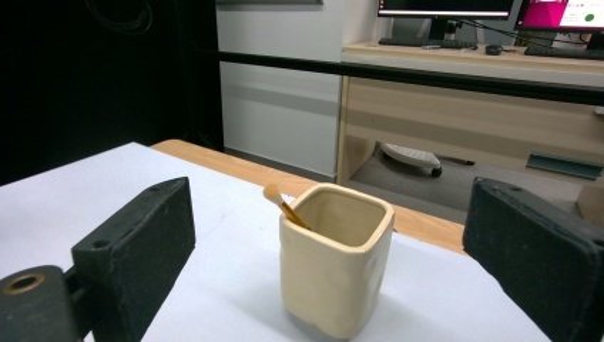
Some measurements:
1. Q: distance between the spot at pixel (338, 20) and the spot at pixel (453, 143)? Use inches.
28.6in.
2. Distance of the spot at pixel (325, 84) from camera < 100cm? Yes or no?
No.
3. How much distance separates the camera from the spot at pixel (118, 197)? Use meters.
0.476m.
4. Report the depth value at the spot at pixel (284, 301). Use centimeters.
28.9cm.
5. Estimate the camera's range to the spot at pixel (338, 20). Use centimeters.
133.5cm.
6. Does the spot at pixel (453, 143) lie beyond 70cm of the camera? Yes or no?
Yes.
